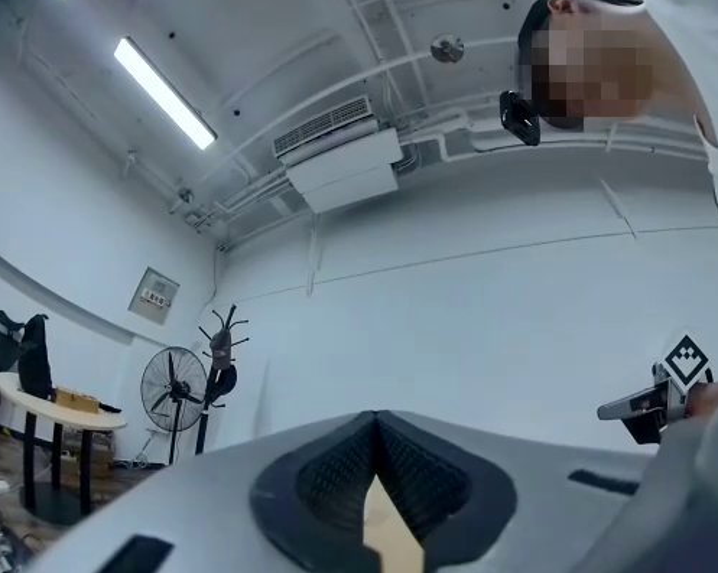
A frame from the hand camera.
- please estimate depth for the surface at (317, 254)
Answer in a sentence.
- From the viewpoint of this photo, the surface at (317, 254) is 2.17 meters away.
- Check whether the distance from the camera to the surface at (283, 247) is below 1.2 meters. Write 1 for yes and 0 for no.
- 0
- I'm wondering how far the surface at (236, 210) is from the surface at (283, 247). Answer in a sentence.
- distance from the surface at (283, 247) to the surface at (236, 210) is roughly 0.83 meters
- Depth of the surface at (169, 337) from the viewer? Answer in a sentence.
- In camera coordinates, the surface at (169, 337) has a depth of 2.21 meters.
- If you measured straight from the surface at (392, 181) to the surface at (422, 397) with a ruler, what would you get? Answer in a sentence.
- From the surface at (392, 181) to the surface at (422, 397) it is 1.71 meters.
